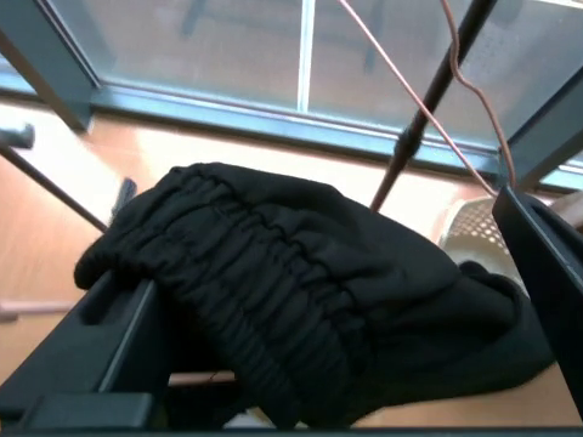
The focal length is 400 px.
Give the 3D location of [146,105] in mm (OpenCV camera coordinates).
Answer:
(-507, -400, 1415)

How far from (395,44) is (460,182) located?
598mm

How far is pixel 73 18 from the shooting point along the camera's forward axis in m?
1.209

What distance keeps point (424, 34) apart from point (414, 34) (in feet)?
0.082

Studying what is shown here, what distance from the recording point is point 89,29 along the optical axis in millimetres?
1232

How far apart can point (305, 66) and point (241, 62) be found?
0.205 metres

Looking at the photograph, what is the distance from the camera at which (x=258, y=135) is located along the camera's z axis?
1402mm

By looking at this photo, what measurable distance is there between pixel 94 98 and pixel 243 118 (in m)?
0.521

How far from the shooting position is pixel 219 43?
117.7cm

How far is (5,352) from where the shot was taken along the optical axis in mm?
1184

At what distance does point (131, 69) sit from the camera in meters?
1.376

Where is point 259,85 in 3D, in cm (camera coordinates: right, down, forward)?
(-10.5, -44.6, 132.1)

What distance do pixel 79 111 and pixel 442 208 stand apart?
128.8cm

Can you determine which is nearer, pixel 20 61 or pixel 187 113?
pixel 20 61

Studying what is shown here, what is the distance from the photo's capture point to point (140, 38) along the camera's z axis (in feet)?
4.015

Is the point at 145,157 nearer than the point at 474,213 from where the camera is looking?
No

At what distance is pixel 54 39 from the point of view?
120.9 centimetres

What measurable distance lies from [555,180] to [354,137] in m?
0.730

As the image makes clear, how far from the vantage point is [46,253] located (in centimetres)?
128.3

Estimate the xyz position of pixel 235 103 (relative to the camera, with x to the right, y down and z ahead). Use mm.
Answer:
(-198, -410, 1416)
